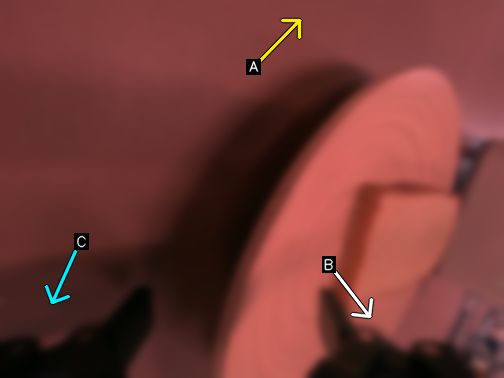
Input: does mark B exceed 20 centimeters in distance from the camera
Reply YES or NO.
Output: YES
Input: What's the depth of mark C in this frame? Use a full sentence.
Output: The depth of mark C is 12.3 centimeters.
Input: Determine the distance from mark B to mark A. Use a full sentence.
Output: The Euclidean distance from mark B to mark A measures 29.5 centimeters.
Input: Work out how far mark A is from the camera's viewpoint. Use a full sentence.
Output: The image puts mark A at a depth of 16.3 centimeters.
